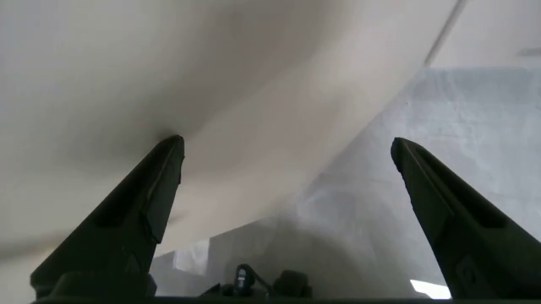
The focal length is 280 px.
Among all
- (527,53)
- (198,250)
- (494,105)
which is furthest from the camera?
(198,250)

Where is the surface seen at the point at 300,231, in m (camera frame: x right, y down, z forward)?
(0.079, 0.202, 0.682)

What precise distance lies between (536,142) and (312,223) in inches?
19.28

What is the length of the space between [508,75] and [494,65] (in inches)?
5.40

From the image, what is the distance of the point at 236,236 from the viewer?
739 mm

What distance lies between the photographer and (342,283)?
2.087ft

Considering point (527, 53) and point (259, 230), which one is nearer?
point (527, 53)

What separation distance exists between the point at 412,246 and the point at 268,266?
34.0cm

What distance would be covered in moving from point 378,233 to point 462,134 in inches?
11.16

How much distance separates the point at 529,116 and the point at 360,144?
1.098 feet

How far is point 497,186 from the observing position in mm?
561

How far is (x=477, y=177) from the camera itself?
0.574 meters

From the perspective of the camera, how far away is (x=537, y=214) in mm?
534

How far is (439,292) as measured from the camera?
0.575m

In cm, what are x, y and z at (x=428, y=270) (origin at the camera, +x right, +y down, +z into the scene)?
(34.0, 25.8, 58.3)

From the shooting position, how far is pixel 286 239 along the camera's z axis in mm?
692

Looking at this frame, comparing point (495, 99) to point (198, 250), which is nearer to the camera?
point (495, 99)

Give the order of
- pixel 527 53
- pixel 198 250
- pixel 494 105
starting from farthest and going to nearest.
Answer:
pixel 198 250 > pixel 494 105 > pixel 527 53

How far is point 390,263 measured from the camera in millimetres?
610

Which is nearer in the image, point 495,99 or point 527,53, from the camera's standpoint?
point 527,53

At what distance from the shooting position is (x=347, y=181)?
65.9 centimetres

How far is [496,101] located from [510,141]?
88 millimetres

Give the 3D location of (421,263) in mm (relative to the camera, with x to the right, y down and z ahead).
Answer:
(329, 244, 589)
